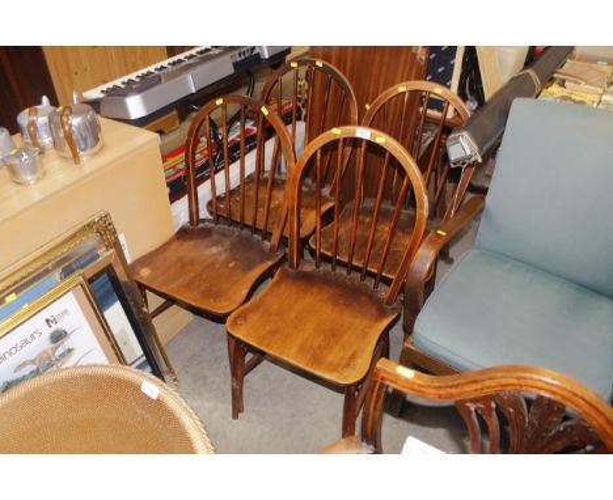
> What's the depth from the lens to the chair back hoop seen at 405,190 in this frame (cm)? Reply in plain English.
The estimated depth of the chair back hoop seen at 405,190 from the camera is 189.0cm.
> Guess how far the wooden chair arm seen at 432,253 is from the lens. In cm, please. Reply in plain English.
From the lens, the wooden chair arm seen at 432,253 is about 175.5cm away.
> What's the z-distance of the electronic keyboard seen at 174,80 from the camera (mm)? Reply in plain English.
The distance from the camera to the electronic keyboard seen at 174,80 is 2313mm.
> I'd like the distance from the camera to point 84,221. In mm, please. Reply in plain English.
Point 84,221 sits 1874mm from the camera.
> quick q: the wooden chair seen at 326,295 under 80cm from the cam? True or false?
False.
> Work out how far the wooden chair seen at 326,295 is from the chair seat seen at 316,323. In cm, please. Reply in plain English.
As the crow flies, the wooden chair seen at 326,295 to the chair seat seen at 316,323 is 11.3cm.
